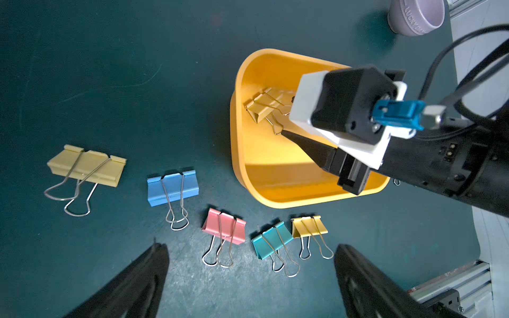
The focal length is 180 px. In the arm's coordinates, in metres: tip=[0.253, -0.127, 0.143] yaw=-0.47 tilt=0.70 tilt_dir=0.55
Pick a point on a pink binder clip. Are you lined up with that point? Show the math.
Pink binder clip: at (225, 226)
Spot straight below the gripper: (208, 210)
Offset right in the picture ≈ 0.020 m
Offset up in the picture ≈ -0.019 m
Picture right, in the arm's axes = (cos(yaw), sin(yaw)) = (cos(-0.47), sin(-0.47)) = (0.892, -0.453)
Picture up, in the arm's axes = (-sin(yaw), cos(yaw)) = (0.453, 0.892)
Move = offset right × picture right + offset up × picture up = 0.020 × (0.892, -0.453) + (-0.019) × (0.453, 0.892) = (0.009, -0.026) m
New position = tip + move = (0.253, -0.127) + (0.009, -0.026) = (0.262, -0.153) m
Length of the move = √(0.009² + (-0.026)²) = 0.028 m
Lined up (within 0.02 m)? 0.028 ≥ 0.02, so no
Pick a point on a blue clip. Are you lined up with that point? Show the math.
Blue clip: at (172, 180)
Spot straight below the gripper: (208, 210)
Offset right in the picture ≈ -0.040 m
Offset up in the picture ≈ 0.035 m
Picture right, in the arm's axes = (cos(yaw), sin(yaw)) = (cos(-0.47), sin(-0.47)) = (0.892, -0.453)
Picture up, in the arm's axes = (-sin(yaw), cos(yaw)) = (0.453, 0.892)
Move = offset right × picture right + offset up × picture up = -0.040 × (0.892, -0.453) + 0.035 × (0.453, 0.892) = (-0.020, 0.049) m
New position = tip + move = (0.253, -0.127) + (-0.020, 0.049) = (0.233, -0.078) m
Length of the move = √((-0.020)² + 0.049²) = 0.053 m
Lined up (within 0.02 m)? 0.053 ≥ 0.02, so no
